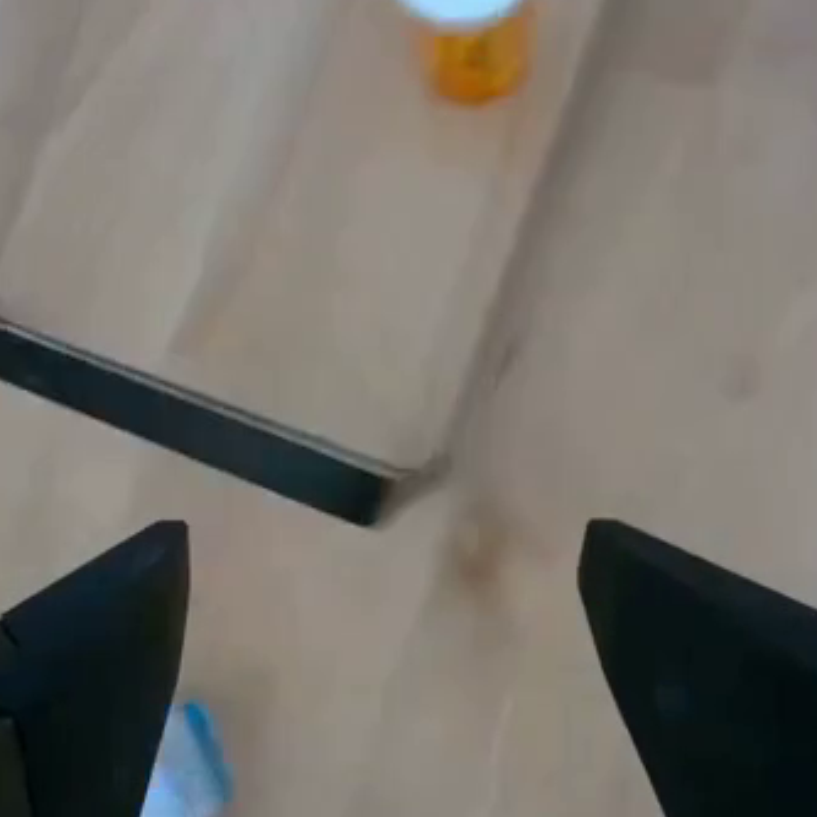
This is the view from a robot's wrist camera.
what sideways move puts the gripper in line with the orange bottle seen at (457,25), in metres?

Maybe 0.033 m to the right.

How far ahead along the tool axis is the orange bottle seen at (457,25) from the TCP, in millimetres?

160 mm from the fingertips.

